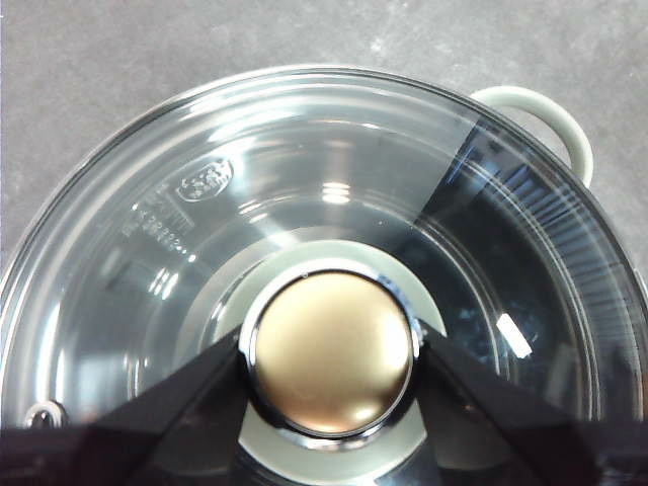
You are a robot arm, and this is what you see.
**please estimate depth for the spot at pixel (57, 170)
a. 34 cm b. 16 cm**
a

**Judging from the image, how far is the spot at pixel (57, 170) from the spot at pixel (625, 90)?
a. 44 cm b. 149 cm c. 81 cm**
a

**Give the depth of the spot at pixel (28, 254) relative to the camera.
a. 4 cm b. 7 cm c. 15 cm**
c

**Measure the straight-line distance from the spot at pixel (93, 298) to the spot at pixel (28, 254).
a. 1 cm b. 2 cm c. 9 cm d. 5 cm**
b

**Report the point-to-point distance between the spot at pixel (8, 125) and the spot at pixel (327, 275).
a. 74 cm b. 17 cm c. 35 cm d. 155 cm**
c

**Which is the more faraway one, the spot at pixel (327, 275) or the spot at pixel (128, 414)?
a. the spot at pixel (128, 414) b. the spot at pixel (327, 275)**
b

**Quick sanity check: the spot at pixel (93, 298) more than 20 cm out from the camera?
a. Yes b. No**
b

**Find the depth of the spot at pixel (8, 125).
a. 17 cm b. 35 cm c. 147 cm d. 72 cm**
b

